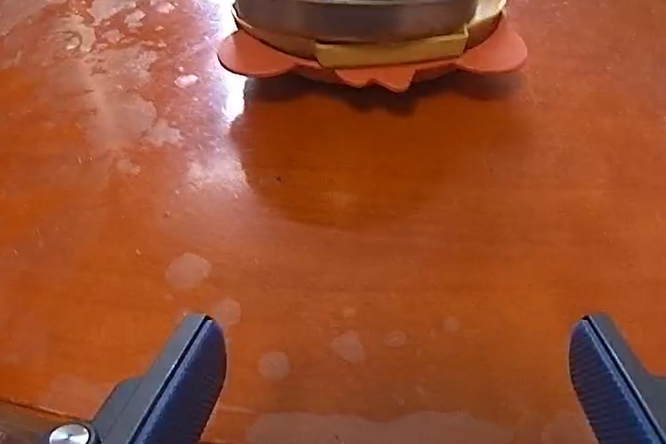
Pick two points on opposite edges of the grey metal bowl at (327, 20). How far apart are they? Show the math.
True size ≈ 11.9 cm
Edges: (235, 9), (476, 5)
Size in pixels = sqrt((476 - 235)^2 + (9 - 5)^2) = 241 px
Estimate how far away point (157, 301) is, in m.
0.195
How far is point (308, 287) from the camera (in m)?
0.206
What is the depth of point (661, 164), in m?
0.270
